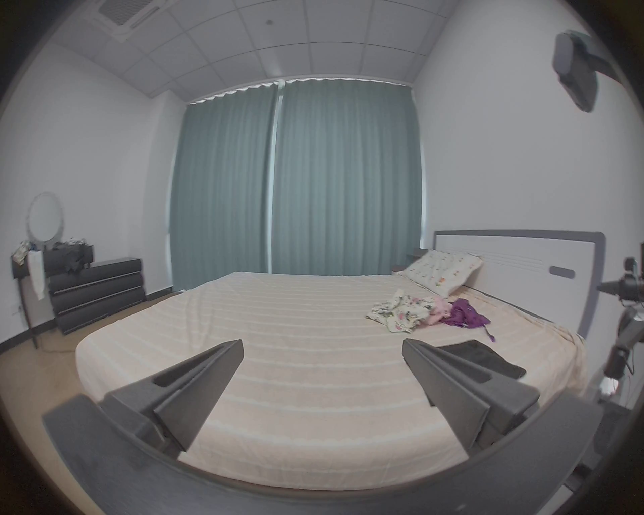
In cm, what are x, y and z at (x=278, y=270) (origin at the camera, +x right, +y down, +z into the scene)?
(-49.6, 16.0, 199.1)

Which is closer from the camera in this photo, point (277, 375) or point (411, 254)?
point (277, 375)

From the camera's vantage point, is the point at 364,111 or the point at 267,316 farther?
the point at 364,111

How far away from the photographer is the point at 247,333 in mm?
605

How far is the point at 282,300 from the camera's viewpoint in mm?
968

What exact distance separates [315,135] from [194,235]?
6.423 feet

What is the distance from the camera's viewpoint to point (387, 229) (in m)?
1.894

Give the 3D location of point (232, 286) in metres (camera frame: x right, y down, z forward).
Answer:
(-0.640, 0.216, 1.168)

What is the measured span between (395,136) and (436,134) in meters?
0.514

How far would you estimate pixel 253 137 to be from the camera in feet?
5.869

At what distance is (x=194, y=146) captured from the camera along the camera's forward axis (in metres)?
1.819

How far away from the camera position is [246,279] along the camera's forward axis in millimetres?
1404

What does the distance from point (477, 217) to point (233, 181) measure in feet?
8.039

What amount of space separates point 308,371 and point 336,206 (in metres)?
1.697

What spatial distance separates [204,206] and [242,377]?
2.203m

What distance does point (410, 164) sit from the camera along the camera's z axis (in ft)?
5.812

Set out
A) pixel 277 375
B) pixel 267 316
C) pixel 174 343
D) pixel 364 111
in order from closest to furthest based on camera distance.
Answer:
pixel 277 375 < pixel 174 343 < pixel 267 316 < pixel 364 111

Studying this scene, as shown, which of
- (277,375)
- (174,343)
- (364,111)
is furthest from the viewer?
(364,111)

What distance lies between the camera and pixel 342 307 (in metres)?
0.893

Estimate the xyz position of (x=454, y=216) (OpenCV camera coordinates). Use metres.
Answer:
(1.168, -0.357, 1.265)

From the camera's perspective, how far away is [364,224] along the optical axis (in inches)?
74.23

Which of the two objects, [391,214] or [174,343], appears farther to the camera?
[391,214]

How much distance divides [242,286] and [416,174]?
2.161 metres
